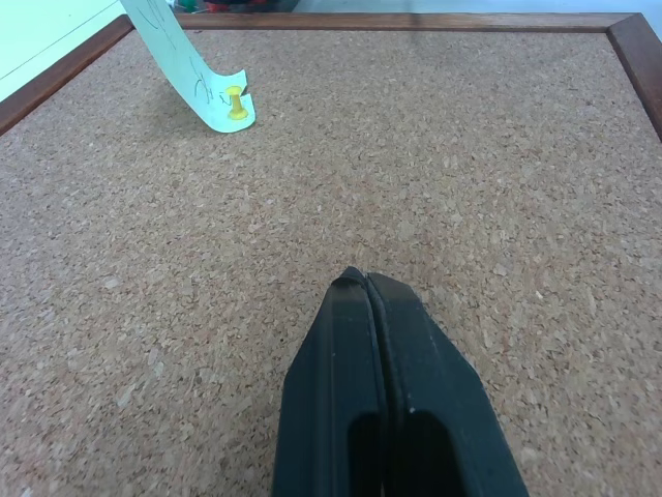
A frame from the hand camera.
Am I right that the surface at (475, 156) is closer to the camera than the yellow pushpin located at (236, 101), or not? yes
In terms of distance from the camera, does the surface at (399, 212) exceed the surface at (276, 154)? no
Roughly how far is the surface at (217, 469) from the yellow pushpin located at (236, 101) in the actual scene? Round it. approx. 5 inches
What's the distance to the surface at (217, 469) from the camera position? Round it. approx. 3 inches
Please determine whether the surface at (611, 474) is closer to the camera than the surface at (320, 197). yes
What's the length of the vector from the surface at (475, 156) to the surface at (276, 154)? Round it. approx. 3 inches
